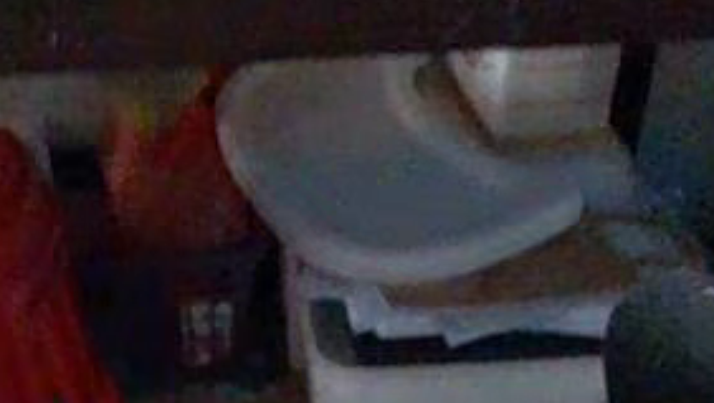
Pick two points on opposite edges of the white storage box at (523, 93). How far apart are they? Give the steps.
Real span ≈ 14.3 cm
Opposite edges: (468, 95), (612, 90)
Apparent span = √((612 - 468)² + (95 - 90)²) = 144 px
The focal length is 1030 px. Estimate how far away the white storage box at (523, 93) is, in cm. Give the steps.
Distance = focal length · real span / apparent span = 1030 · 14.3 / 144 = 102.3 cm
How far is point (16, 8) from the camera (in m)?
0.498
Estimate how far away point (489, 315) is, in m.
0.920
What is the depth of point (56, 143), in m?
1.079
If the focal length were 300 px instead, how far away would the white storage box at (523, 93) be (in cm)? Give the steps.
Distance = focal length · real span / apparent span = 300 · 14.3 / 144 = 29.8 cm
